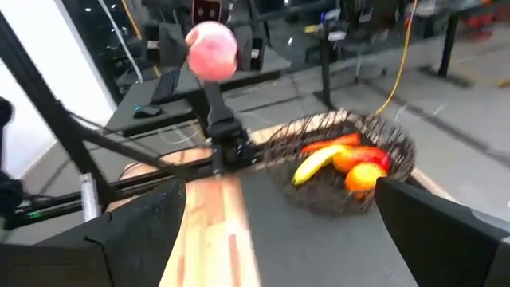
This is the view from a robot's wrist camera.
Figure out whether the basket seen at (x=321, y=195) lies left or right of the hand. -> right
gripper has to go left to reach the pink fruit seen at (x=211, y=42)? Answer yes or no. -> Yes
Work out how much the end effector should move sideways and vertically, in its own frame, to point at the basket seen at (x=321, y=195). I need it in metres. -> right by 0.106, then down by 0.209
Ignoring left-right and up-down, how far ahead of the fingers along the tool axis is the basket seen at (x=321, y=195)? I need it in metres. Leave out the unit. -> 0.329
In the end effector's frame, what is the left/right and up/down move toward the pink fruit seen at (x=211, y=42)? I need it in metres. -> left by 0.077, then up by 0.061
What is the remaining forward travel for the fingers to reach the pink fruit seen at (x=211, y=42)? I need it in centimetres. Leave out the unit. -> 27.8
